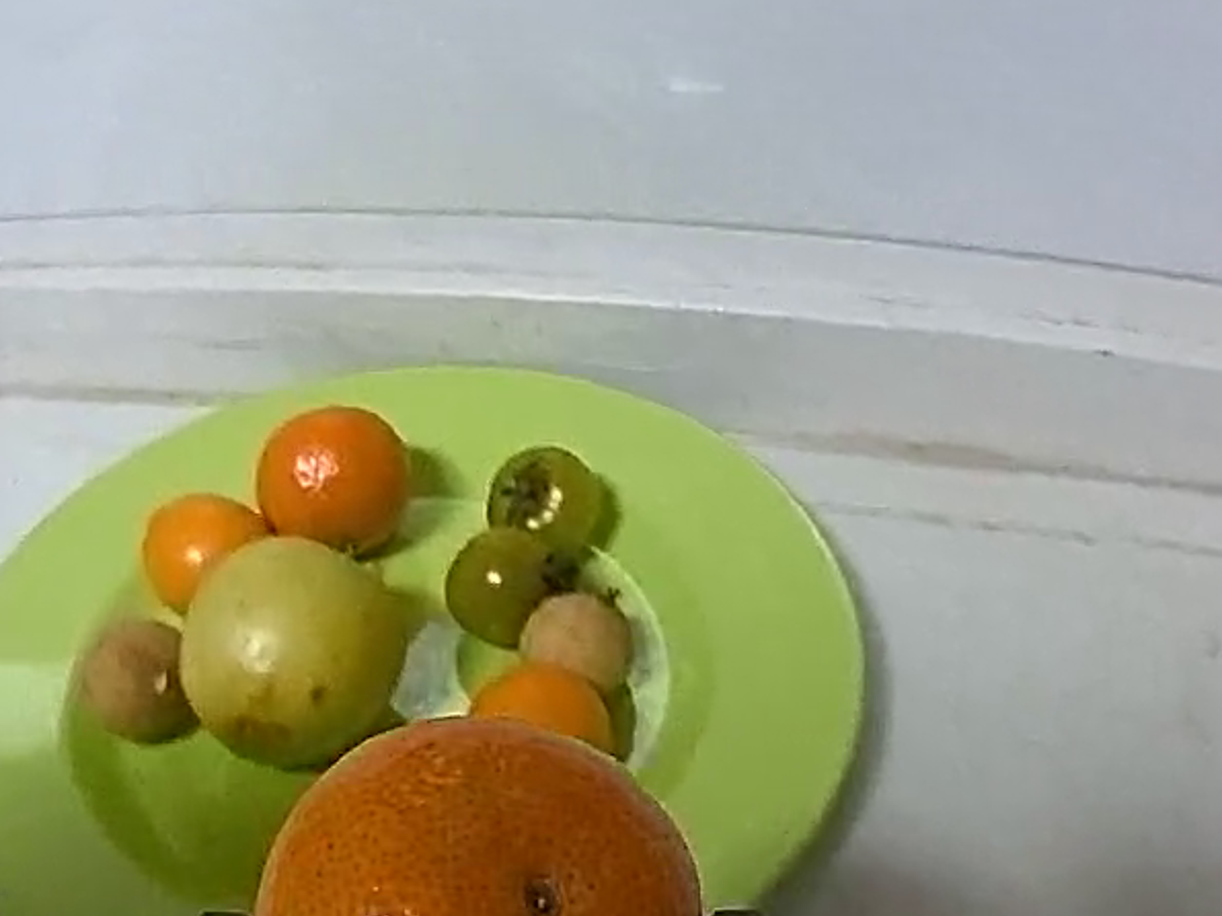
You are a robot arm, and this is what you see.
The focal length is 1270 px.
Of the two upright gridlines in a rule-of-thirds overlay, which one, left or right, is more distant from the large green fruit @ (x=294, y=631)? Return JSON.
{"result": "right"}
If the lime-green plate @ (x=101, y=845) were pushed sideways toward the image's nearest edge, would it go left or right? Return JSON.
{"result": "left"}
